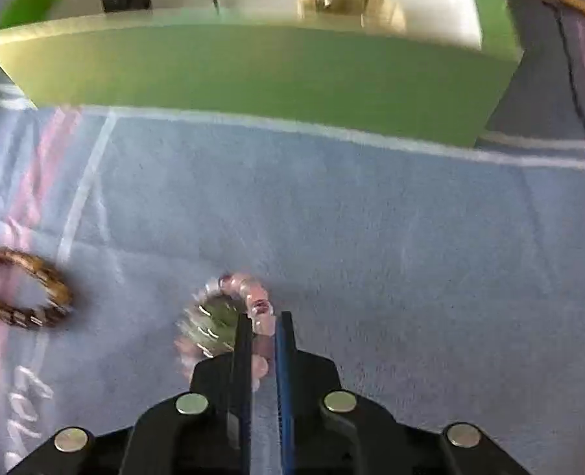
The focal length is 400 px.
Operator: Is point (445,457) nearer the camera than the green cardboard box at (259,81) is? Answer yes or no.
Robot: yes
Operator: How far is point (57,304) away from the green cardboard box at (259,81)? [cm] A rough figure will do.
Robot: About 15 centimeters.
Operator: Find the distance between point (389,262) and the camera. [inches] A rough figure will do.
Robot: Roughly 7 inches.
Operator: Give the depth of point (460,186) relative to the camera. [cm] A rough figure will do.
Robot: It's about 19 centimeters away.
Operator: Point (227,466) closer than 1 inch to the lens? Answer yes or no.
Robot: no
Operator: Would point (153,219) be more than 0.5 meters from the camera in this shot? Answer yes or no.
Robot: no
